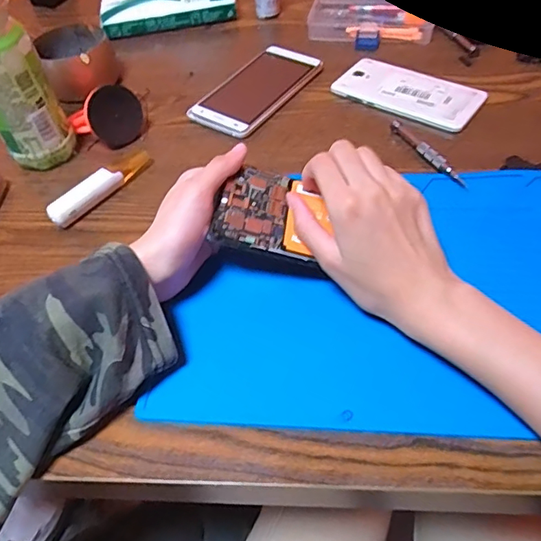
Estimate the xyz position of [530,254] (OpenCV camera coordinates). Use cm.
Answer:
(19.4, -1.2, 37.4)

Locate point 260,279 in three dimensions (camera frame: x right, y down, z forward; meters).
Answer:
(-0.007, 0.007, 0.372)

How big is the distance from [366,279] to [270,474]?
0.131 meters

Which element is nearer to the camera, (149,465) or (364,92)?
(149,465)

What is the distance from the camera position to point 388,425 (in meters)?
0.298

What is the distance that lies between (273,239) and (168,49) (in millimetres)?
407

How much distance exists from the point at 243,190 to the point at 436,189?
0.552ft

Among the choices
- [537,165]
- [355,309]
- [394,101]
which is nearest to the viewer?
[355,309]

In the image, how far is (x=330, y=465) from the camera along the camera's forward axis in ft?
0.944

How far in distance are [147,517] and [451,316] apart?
1.373 feet

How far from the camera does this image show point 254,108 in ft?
1.683

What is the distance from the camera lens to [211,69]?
59.1 cm

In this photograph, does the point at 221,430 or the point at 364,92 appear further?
the point at 364,92

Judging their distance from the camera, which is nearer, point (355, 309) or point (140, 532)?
point (355, 309)

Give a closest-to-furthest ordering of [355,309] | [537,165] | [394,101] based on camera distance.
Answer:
[355,309]
[537,165]
[394,101]

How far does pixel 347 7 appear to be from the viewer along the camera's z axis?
649 mm

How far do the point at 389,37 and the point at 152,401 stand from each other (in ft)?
1.599

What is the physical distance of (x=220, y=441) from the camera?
0.991 feet

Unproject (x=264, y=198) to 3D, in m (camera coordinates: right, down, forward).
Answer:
(-0.004, -0.052, 0.365)

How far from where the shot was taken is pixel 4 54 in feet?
1.315

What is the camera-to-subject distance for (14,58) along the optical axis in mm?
409

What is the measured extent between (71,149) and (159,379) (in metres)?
0.278

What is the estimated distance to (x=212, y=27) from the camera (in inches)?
25.64
